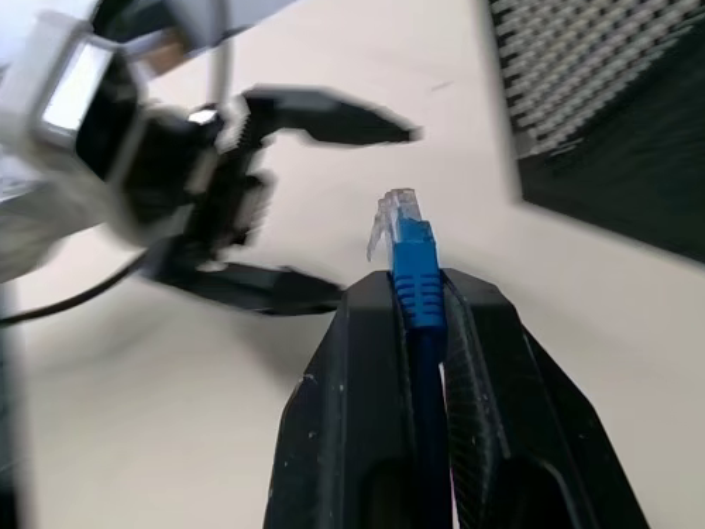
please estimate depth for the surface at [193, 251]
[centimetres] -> Depth: 23 centimetres.
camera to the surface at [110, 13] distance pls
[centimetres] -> Roughly 20 centimetres from the viewpoint.
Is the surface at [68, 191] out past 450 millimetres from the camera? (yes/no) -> No
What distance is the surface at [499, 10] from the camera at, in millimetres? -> Roughly 246 millimetres.
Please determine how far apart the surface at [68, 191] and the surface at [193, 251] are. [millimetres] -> Roughly 61 millimetres.
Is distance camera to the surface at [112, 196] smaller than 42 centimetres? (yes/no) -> Yes
